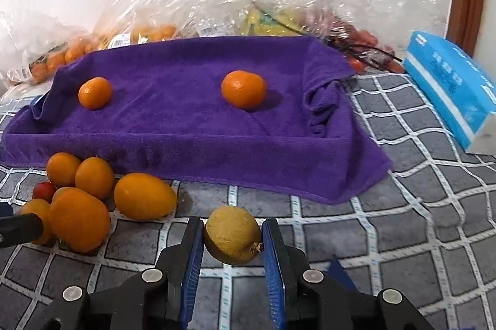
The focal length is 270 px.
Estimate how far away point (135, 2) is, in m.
0.366
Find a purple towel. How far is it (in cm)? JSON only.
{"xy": [166, 123], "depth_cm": 24.4}
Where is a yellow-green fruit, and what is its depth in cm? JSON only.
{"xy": [231, 231], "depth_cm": 10.9}
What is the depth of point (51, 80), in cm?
38.6
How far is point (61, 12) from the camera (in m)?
0.426
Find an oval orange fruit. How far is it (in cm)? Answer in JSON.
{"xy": [243, 88], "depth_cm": 23.0}
